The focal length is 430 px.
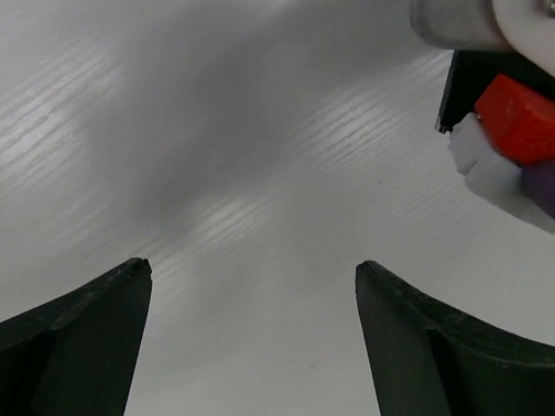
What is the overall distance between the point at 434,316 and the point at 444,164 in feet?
0.519

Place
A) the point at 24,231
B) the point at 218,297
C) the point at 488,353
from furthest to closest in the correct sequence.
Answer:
the point at 218,297, the point at 24,231, the point at 488,353

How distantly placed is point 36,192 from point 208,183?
0.073 meters

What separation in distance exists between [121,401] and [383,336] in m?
0.074

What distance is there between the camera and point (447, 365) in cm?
7.3

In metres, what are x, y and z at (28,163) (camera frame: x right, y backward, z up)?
(-0.103, -0.174, 0.018)

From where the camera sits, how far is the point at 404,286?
4.43 inches

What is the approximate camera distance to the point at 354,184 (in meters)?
0.220

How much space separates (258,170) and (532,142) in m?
0.138

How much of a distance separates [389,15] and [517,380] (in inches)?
7.20

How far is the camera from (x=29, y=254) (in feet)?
0.610

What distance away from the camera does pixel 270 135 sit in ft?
0.655

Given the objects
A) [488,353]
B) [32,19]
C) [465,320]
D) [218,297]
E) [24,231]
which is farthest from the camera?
[218,297]

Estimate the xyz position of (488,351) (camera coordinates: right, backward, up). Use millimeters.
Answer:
(33, -68, -23)

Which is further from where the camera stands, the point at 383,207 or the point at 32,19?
the point at 383,207

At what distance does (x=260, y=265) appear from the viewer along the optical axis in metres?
0.219

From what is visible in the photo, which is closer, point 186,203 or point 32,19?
point 32,19

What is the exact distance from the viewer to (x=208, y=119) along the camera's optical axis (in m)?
0.189

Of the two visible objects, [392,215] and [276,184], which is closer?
[276,184]

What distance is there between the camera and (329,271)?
0.761ft

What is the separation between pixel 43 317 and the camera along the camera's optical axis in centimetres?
9.0

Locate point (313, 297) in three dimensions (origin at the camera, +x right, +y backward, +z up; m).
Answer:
(0.019, -0.235, -0.049)

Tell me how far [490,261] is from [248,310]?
5.95 inches
